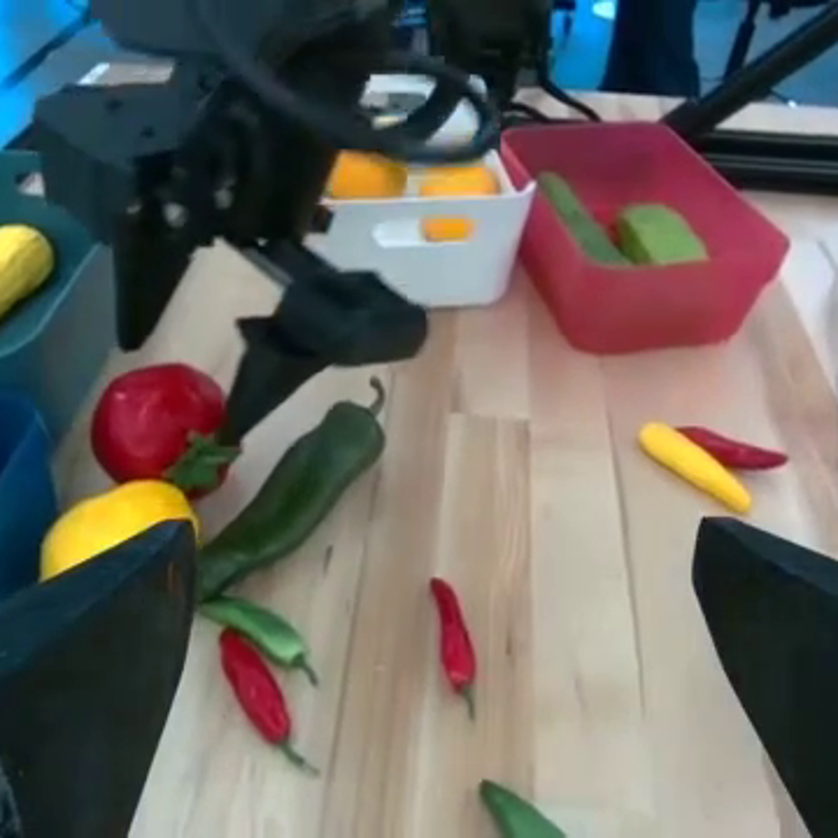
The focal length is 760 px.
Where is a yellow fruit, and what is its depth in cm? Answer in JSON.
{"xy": [115, 515], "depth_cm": 30.9}
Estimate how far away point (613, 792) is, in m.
0.278
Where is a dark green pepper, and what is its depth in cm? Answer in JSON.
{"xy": [331, 455], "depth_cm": 35.6}
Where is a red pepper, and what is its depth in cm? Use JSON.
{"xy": [459, 664], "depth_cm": 30.1}
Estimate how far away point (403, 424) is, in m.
0.413
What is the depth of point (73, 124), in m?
0.242
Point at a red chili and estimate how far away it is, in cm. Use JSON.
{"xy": [247, 673], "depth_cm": 29.7}
